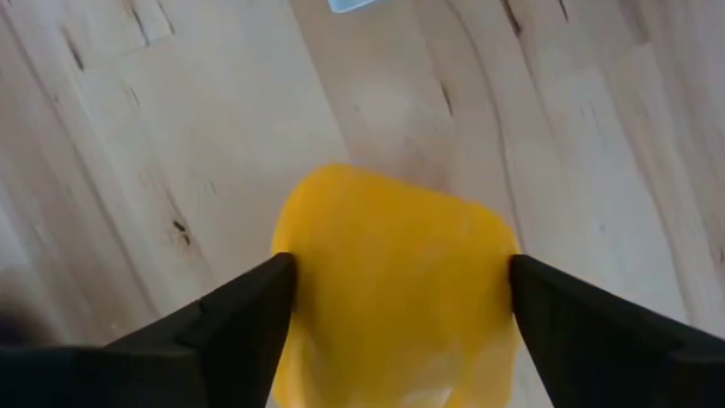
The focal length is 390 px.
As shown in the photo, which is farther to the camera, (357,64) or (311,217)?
(357,64)

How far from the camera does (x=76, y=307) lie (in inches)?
5.76

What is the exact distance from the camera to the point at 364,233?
0.10 metres

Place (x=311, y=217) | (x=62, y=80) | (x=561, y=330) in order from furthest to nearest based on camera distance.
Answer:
(x=62, y=80), (x=311, y=217), (x=561, y=330)

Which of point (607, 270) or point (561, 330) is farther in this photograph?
point (607, 270)

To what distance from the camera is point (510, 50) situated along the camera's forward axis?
5.61 inches

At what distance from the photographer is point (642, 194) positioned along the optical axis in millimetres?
151

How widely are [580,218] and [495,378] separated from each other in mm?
82

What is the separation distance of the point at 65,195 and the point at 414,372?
0.452ft

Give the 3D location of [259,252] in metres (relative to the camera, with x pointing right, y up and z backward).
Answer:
(-0.039, -0.019, -0.147)

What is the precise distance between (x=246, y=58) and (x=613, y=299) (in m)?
0.13

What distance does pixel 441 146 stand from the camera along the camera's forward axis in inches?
5.73

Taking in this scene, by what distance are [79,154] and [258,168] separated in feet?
0.21

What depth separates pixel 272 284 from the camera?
0.09 metres

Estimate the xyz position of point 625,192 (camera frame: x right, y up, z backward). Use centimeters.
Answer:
(10.5, 0.5, -15.1)

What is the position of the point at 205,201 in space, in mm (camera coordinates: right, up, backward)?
(-59, 1, -144)

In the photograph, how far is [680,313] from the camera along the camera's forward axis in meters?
0.16

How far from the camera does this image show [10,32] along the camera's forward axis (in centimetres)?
13.5

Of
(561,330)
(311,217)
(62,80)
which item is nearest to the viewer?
(561,330)

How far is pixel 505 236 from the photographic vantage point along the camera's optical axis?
108mm

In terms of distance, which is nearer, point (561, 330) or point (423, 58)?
point (561, 330)
